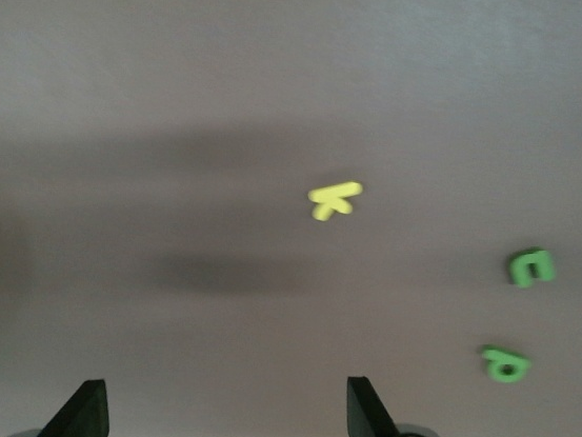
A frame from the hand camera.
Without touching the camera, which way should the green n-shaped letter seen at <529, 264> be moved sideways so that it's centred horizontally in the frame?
left

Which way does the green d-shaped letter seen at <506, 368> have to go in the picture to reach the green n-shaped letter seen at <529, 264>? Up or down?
up

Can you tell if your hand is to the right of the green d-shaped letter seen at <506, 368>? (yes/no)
no

